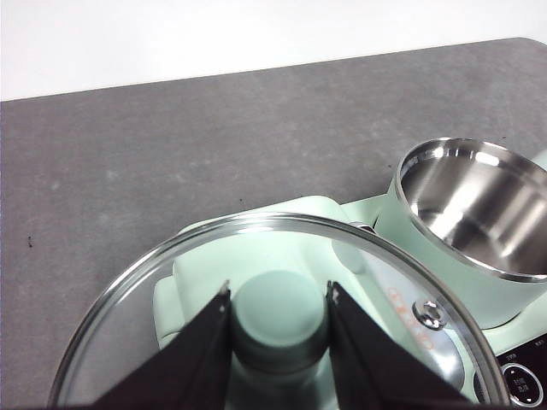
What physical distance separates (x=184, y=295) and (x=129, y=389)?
98 millimetres

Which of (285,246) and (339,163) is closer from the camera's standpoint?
(285,246)

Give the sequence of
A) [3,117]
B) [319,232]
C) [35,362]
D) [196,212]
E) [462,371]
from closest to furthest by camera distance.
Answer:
[462,371], [319,232], [35,362], [196,212], [3,117]

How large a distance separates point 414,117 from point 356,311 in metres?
0.599

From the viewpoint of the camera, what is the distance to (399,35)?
0.756 m

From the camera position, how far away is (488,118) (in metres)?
0.655

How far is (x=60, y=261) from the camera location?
1.310 feet

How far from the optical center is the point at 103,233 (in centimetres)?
42.7

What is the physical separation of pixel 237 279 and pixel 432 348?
0.284 ft

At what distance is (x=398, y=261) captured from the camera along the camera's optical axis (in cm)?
17.1

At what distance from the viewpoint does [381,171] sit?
1.781 ft

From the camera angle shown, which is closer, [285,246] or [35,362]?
[285,246]

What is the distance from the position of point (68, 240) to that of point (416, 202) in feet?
1.216

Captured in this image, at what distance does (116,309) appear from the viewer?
15.4 centimetres

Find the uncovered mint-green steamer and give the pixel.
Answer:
(470, 231)

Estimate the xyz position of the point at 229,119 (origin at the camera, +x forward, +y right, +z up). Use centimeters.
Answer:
(58.6, -7.6, 13.1)

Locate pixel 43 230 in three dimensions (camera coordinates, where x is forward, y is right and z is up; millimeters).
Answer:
(423, -256, -27)

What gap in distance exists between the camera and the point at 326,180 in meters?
0.518
